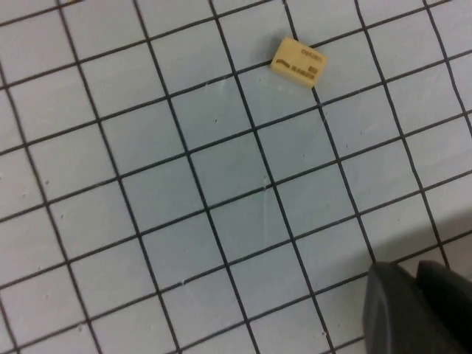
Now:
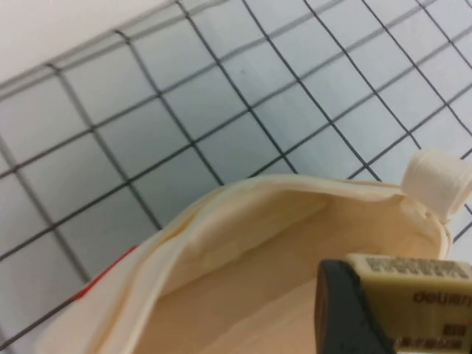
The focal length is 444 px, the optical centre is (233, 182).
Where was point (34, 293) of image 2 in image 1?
out of view
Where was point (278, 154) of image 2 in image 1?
out of view
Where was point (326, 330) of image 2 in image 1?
on the gripper
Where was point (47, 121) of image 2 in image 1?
out of view
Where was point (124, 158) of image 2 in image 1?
out of view
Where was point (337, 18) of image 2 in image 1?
out of view
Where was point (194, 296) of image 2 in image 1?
out of view
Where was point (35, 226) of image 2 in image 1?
out of view
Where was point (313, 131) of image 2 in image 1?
out of view
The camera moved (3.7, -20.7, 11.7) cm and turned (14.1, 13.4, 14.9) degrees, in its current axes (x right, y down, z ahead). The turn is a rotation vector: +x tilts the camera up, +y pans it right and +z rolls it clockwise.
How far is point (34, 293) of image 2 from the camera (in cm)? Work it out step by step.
In image 1: out of view, so can't triangulate
Depth ≈ 25.6 cm
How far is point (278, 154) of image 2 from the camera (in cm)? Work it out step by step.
In image 1: out of view, so can't triangulate
Depth ≈ 33.0 cm
